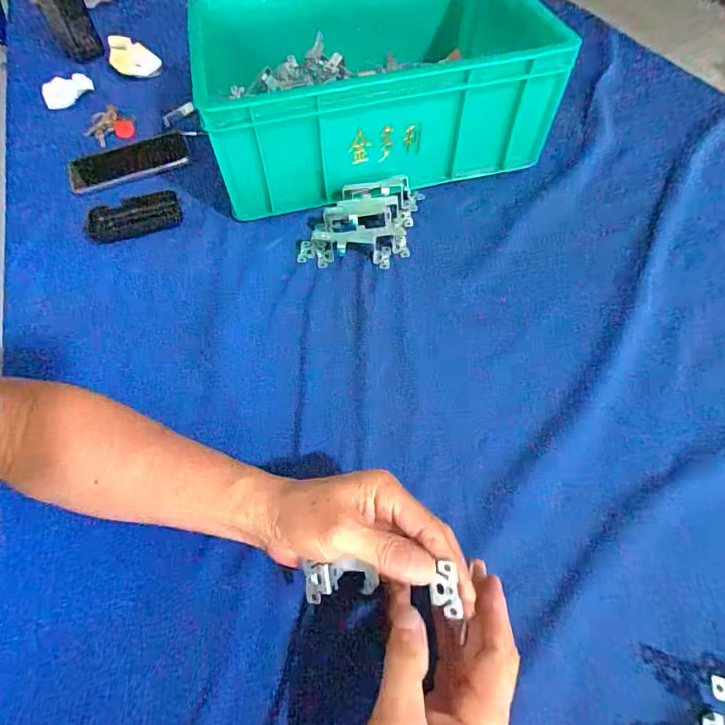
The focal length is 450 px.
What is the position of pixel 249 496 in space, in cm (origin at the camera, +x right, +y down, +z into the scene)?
(-8.1, 9.4, 31.9)

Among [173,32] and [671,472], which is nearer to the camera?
[671,472]

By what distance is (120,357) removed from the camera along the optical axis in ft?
1.758

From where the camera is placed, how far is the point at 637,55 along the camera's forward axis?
2.380 ft

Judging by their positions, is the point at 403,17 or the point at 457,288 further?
the point at 403,17

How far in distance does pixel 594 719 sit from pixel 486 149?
548 millimetres

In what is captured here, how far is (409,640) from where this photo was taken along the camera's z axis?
10.44 inches

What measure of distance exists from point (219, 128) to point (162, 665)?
1.550 feet

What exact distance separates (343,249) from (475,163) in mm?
215

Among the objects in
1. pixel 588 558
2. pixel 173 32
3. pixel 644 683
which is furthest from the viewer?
pixel 173 32

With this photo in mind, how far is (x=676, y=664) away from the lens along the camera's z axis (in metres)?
0.315

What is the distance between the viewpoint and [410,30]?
65.3 centimetres

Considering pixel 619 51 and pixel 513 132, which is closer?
pixel 513 132

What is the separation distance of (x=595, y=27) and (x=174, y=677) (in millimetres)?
1046

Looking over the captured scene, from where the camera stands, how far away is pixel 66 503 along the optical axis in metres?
0.346

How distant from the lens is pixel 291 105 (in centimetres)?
44.2

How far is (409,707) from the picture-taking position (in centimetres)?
24.7

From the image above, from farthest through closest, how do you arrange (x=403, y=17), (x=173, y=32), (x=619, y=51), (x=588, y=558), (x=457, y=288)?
(x=173, y=32) → (x=619, y=51) → (x=403, y=17) → (x=457, y=288) → (x=588, y=558)

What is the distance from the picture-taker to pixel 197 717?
1.040 ft

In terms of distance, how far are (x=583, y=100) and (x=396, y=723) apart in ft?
2.560

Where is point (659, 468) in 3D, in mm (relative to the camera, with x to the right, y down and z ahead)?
(241, 86, 387)

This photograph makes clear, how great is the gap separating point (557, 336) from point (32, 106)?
825mm

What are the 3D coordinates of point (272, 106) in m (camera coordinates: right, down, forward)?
(-0.090, -0.254, 0.438)
